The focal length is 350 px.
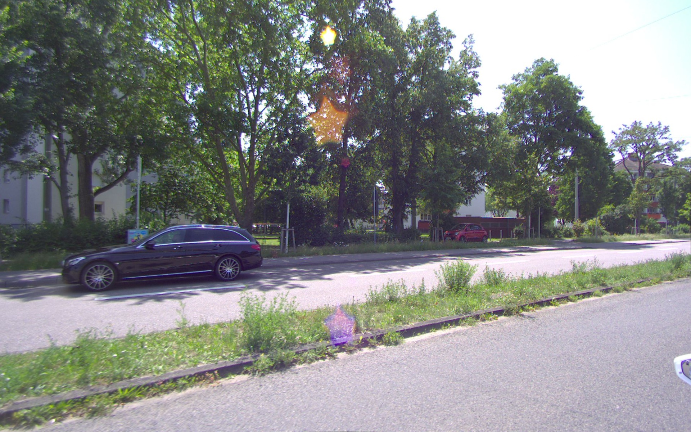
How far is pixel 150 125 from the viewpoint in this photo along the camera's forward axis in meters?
19.8

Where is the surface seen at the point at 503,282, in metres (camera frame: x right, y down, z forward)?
(3.24, 1.28, 7.41)

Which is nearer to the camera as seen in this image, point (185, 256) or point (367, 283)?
point (367, 283)

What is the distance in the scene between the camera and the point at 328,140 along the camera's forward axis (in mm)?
20642

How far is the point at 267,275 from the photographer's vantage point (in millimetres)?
9820

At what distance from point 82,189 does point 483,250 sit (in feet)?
97.9

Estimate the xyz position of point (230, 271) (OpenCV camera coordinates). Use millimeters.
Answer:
(-3565, 1548, 10755)

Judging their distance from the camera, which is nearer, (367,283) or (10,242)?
(367,283)

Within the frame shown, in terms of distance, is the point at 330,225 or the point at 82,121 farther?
the point at 330,225

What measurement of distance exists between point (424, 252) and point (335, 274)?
7946 millimetres

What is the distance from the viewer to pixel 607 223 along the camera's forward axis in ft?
145

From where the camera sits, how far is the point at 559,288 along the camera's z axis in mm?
7112

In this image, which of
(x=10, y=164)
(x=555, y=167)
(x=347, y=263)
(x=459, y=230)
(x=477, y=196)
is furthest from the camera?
(x=477, y=196)

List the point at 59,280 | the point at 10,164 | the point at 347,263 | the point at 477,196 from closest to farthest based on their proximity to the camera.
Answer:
1. the point at 59,280
2. the point at 347,263
3. the point at 10,164
4. the point at 477,196

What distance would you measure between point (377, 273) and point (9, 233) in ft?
48.3

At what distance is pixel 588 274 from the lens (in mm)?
8223

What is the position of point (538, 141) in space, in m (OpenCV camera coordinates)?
(16.47, -6.39, 30.65)

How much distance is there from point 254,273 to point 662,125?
57.1 m

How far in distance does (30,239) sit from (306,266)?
11.7 metres

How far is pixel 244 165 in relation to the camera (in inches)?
828

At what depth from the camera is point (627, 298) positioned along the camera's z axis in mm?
6773

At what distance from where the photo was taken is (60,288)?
812 centimetres

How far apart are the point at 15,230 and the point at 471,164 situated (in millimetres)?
26137
